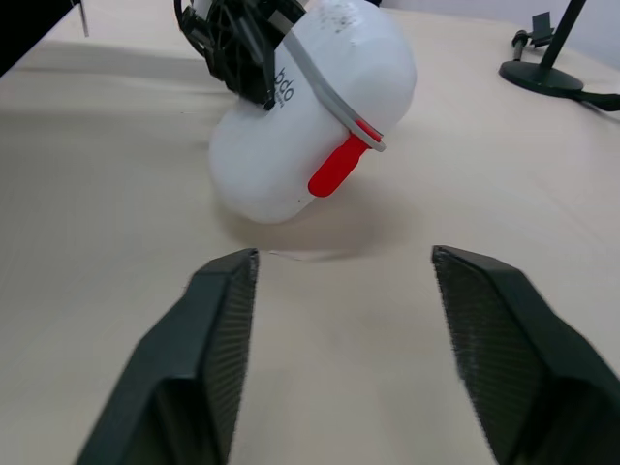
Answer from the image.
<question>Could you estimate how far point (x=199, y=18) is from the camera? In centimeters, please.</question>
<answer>Point (x=199, y=18) sits about 21.6 centimeters away.</answer>
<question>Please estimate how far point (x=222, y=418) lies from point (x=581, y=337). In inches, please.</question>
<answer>About 2.5 inches.</answer>
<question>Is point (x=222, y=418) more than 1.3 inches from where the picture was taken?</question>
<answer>yes</answer>
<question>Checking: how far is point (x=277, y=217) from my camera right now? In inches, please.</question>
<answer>Approximately 7.5 inches.</answer>
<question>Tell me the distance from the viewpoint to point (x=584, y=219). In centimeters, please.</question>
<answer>Roughly 25.5 centimeters.</answer>
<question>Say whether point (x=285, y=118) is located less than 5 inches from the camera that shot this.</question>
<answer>no</answer>
